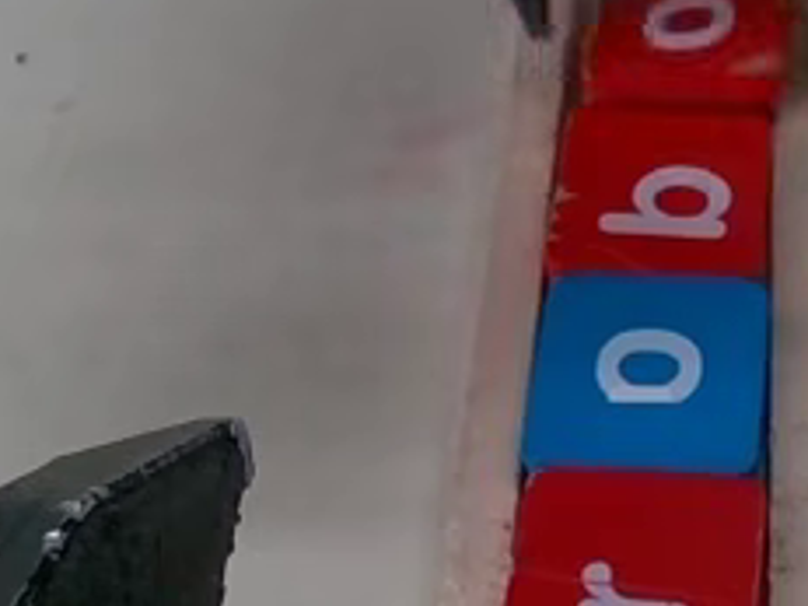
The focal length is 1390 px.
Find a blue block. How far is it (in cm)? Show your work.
Location: (648, 380)
Edges: (534, 372), (768, 376)
Apparent size = sqrt((768 - 534)^2 + (376 - 372)^2) = 234 px
Actual size ≈ 3.0 cm
Distance = focal length * actual size / apparent size = 1390 * 3.0 / 234 = 17.8 cm
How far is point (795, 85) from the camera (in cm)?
20.9
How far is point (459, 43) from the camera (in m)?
0.226
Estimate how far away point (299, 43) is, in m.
0.229
